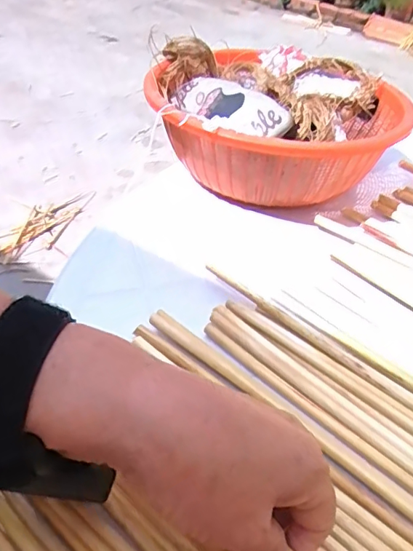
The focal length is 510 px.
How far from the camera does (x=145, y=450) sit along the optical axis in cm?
17.5

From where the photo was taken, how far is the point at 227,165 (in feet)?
1.49

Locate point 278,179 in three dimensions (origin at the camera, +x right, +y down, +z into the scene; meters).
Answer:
(0.065, -0.086, 0.453)

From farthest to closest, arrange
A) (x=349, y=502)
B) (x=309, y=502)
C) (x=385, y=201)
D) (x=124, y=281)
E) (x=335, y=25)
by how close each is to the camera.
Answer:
(x=335, y=25), (x=385, y=201), (x=124, y=281), (x=349, y=502), (x=309, y=502)

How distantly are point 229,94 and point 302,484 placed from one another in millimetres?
363

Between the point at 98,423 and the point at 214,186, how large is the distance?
35.8 centimetres

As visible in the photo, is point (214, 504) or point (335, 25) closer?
point (214, 504)

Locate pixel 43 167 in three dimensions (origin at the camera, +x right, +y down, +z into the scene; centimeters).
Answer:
(-59.0, -38.9, 184.4)

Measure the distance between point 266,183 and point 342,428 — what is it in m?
0.23

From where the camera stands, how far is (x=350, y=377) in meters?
0.34

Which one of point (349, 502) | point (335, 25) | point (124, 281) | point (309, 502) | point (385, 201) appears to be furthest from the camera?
point (335, 25)

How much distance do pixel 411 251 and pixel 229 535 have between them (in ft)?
1.15

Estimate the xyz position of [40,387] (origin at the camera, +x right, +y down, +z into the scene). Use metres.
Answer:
(-0.057, 0.039, 0.175)

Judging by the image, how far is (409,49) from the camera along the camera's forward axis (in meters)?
2.52

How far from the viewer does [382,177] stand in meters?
0.58

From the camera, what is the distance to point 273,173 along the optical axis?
0.45m

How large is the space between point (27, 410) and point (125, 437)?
1.37 inches

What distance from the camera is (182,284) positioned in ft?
1.33

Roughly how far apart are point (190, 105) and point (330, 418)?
0.32 metres

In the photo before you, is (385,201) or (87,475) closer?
(87,475)

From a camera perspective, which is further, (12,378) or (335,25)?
(335,25)

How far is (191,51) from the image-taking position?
520 millimetres

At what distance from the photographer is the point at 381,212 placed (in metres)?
0.51
